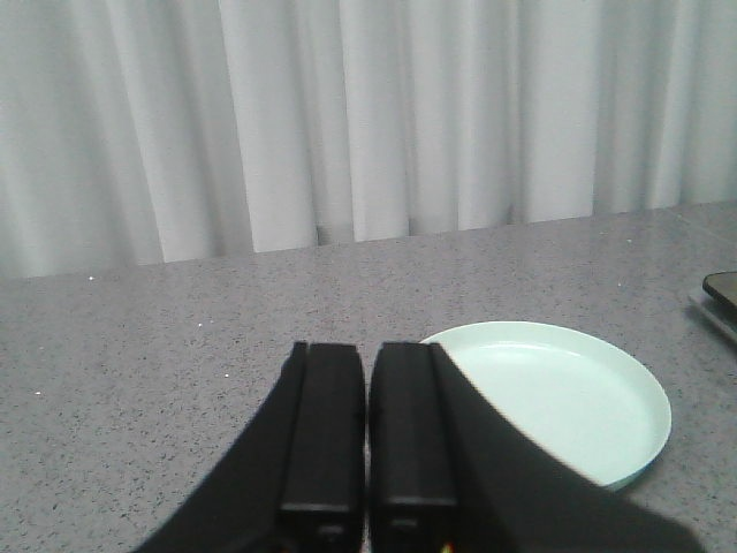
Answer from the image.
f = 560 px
Note to self: check how much farther the surface at 633,279 is from the camera than the surface at 532,521. I need it in cm. Just the number.
Answer:
50.6
Note to self: check how much farther the surface at 42,244 is from the camera than the surface at 478,439. I need it in cm. Just the number.
Answer:
64.2
Note to self: check how much farther the surface at 458,123 is from the camera than the surface at 667,322. I need it in cm. Just the number.
Answer:
21.1
Say the depth of the surface at 4,96. I need it in cm. Just the number.
Answer:
64.9
How far would I have to move to get from the surface at 478,439 to the surface at 42,244 in a straight line (cm)? Just the number.
Answer:
77.3
Can you estimate how far the surface at 667,322 is from the surface at 532,521 (cm)? Just the number.
Answer:
49.1
How far would I have to move to get from the surface at 4,96 to the surface at 633,279 in a straight line (cm)? Just the number.
Answer:
71.6
